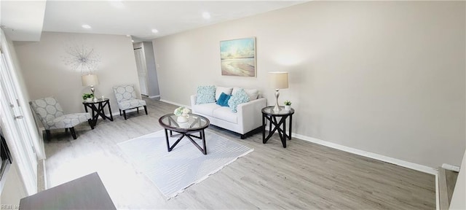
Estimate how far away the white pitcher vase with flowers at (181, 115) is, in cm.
334.8
